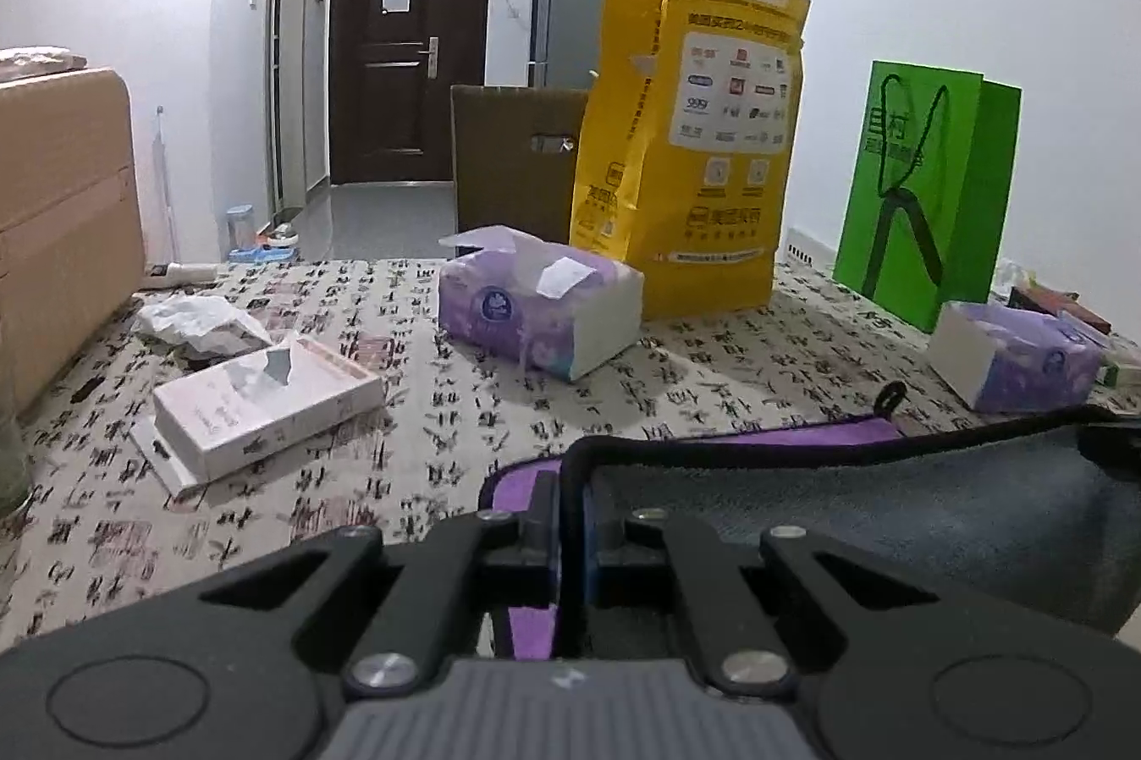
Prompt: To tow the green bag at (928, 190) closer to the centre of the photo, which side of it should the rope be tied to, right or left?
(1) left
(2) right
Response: 1

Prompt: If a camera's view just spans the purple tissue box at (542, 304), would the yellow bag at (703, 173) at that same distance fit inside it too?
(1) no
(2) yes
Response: 1

